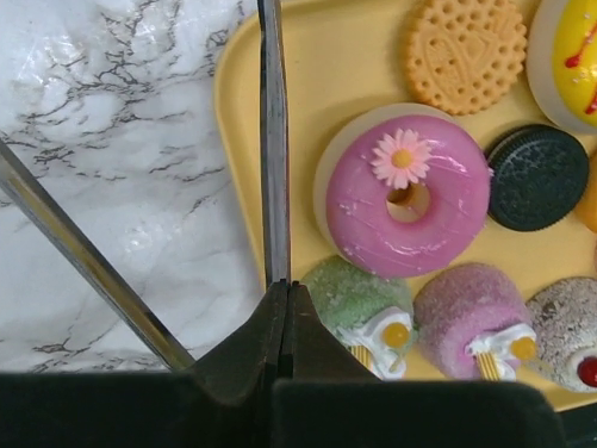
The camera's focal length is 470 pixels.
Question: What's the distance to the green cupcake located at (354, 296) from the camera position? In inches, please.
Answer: 7.5 in, roughly.

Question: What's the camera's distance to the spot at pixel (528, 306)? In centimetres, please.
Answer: 22.8 cm or so.

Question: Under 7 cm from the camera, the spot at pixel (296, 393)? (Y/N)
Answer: Y

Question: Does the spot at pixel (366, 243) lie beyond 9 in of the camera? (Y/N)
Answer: N

